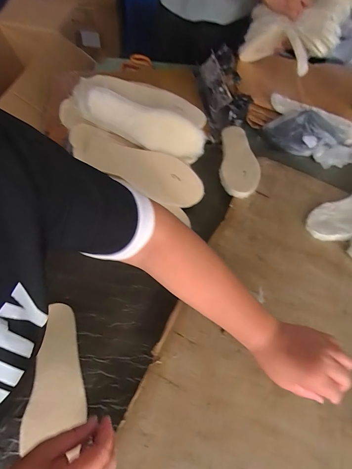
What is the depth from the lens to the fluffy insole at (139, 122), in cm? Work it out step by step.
Opposite edges: (72, 97), (204, 145)
Physical size across the view ≈ 32.3 cm
Size in pixels = √((204 - 72)² + (145 - 97)²) = 140 px
Focal length ≈ 280 px
Distance = focal length × physical size / size in pixels = 280 × 32.3 / 140 = 64.6 cm
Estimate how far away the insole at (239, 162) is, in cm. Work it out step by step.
Opposite edges: (239, 127), (239, 198)
Physical size across the view ≈ 19.2 cm
Size in pixels = 198 - 127 = 71 px
Distance = focal length × physical size / size in pixels = 280 × 19.2 / 71 = 75.7 cm
